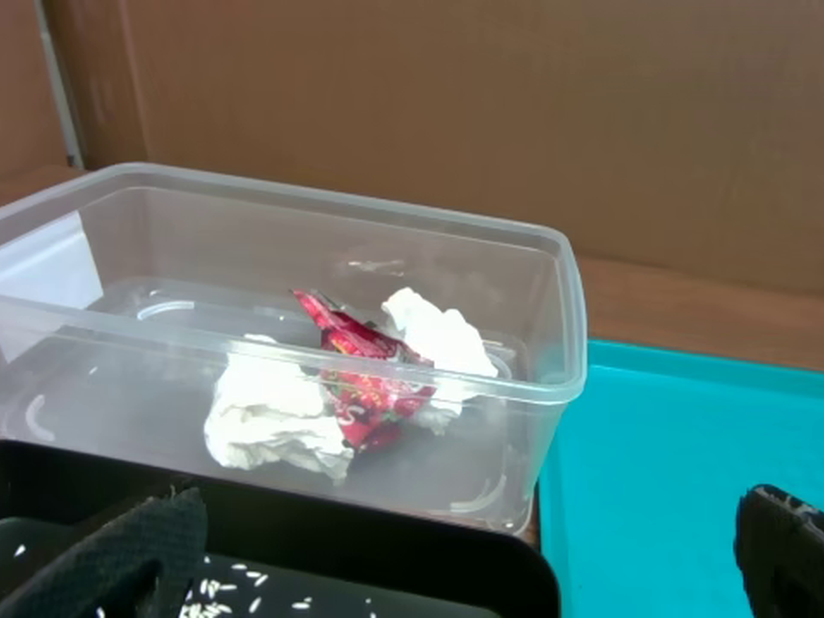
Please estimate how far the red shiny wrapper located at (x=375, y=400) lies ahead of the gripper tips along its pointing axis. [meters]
0.128 meters from the fingertips.
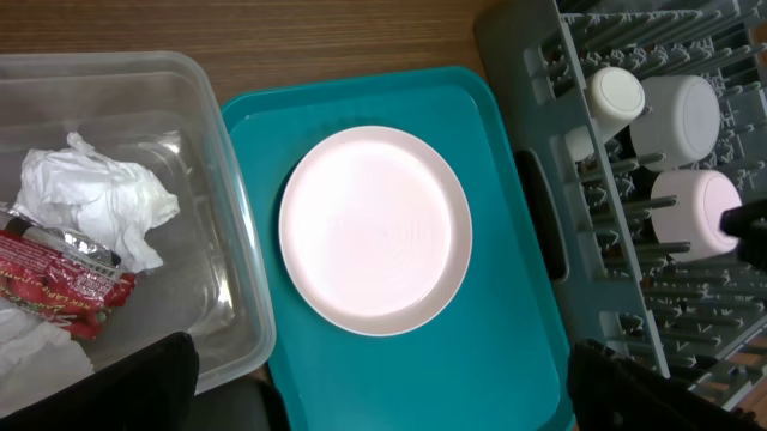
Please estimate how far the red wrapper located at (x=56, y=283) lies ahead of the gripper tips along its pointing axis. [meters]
0.116 meters from the fingertips.
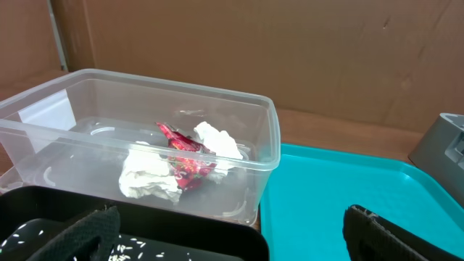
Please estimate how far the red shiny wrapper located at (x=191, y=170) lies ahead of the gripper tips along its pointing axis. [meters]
0.129 meters from the fingertips.
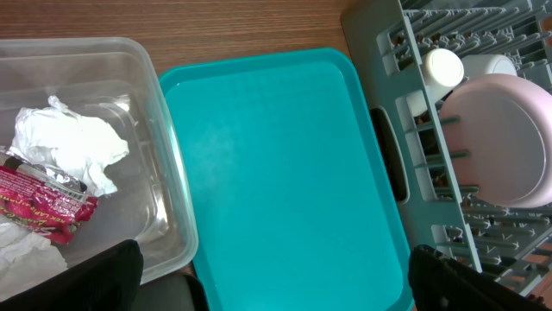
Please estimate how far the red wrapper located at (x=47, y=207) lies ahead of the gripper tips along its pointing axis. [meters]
0.117 meters from the fingertips.
